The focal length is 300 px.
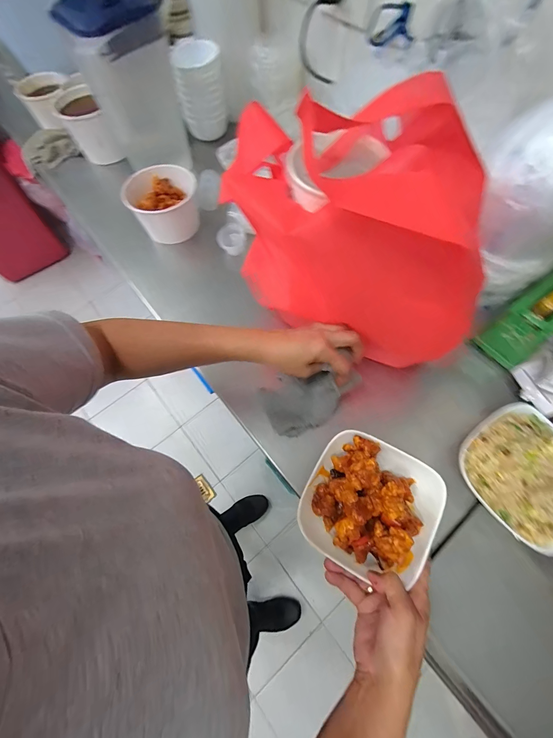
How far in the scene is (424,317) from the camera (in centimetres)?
36.3

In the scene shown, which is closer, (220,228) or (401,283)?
(401,283)

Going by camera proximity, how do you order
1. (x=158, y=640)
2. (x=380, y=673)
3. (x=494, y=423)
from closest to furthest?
(x=158, y=640)
(x=380, y=673)
(x=494, y=423)

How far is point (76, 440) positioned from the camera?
0.718ft

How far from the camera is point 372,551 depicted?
13.95 inches

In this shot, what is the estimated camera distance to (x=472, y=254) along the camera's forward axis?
0.31 m

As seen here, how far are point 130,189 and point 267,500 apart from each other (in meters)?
1.12

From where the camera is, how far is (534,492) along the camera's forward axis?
0.36 metres

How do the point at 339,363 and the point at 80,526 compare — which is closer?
the point at 80,526

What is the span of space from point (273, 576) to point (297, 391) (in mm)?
983

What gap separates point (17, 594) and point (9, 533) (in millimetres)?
29

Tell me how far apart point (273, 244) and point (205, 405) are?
1.15 metres

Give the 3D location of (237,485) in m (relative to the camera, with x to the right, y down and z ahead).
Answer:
(-0.165, 0.489, 1.274)

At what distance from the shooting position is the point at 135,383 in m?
1.45

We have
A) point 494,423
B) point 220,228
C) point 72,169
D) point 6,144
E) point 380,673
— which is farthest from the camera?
point 6,144

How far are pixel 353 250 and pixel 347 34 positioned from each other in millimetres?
636

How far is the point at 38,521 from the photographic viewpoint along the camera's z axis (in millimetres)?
173

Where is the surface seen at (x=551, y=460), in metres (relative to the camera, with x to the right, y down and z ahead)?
(0.326, 0.109, 0.361)

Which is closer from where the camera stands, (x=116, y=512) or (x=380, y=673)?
(x=116, y=512)

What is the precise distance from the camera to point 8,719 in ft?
0.42

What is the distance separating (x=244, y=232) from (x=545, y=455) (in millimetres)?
605

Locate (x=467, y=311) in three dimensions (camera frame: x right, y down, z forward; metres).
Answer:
(0.228, -0.068, 0.362)

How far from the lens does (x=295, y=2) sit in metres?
0.61
